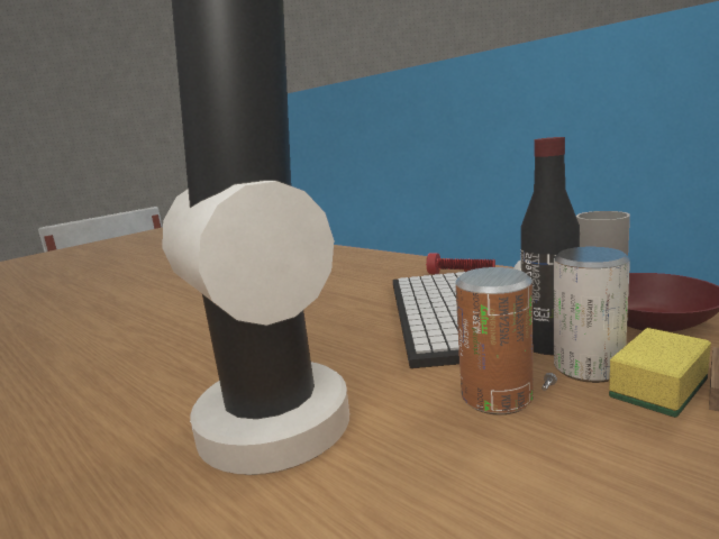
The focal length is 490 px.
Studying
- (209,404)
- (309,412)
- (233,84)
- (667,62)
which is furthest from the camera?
(667,62)

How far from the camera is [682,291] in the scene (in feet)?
2.035

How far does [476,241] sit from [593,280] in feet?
2.916

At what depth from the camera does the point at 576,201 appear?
1.112 meters

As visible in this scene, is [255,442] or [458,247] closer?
[255,442]

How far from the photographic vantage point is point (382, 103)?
4.689 ft

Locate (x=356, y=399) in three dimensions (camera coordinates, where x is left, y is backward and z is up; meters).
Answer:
(0.003, -0.496, -0.131)

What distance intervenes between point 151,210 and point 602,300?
72.74 inches

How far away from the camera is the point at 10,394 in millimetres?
587

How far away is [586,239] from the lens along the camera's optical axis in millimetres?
688

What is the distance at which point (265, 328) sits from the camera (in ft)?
1.296

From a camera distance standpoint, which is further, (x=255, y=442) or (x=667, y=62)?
(x=667, y=62)

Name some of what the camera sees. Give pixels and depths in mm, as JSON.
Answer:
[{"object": "bottle", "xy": [546, 235], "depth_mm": 508}, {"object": "bolt", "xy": [448, 264], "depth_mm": 855}, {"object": "can", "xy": [590, 310], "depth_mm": 457}, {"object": "bowl", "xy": [670, 299], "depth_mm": 626}]

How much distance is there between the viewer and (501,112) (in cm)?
118.2

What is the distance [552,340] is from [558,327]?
55mm

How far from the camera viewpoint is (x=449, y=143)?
1305 mm

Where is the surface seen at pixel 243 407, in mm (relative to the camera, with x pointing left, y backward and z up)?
(98, -414, -116)

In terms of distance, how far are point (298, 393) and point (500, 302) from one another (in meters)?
0.188
